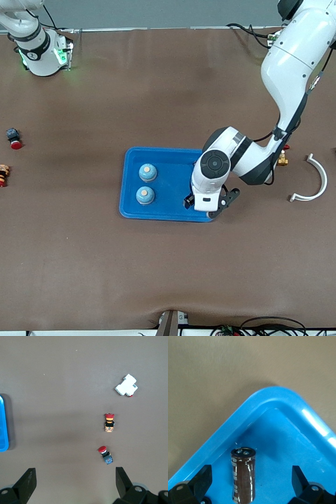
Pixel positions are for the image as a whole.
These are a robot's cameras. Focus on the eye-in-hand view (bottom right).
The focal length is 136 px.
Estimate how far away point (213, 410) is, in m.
0.166
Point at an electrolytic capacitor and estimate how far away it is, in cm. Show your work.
Pixel: (243, 474)
Endpoints: (233, 475), (254, 475)
Apparent size = 254 - 233 = 21 px
Actual size ≈ 2.4 cm
Depth = focal length · actual size / apparent size = 136 · 2.4 / 21 = 15.5 cm
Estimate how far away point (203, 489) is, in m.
0.129
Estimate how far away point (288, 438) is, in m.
0.167
